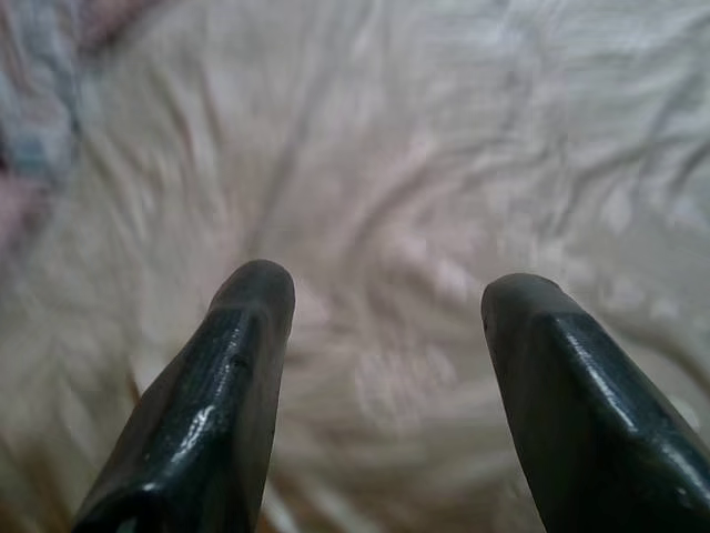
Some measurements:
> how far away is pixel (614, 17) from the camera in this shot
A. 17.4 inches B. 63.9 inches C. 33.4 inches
A. 17.4 inches
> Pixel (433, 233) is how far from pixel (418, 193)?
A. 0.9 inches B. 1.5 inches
B. 1.5 inches
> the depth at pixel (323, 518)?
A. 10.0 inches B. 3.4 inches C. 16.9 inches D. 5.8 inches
A. 10.0 inches
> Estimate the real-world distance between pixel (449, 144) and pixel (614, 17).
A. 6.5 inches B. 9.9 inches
B. 9.9 inches
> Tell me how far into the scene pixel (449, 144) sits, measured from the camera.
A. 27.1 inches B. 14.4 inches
B. 14.4 inches
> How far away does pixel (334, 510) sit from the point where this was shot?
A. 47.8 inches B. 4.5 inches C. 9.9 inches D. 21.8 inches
C. 9.9 inches
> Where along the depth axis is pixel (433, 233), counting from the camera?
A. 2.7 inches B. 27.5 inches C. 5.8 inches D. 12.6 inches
D. 12.6 inches
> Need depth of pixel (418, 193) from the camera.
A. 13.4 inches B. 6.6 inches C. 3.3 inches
A. 13.4 inches
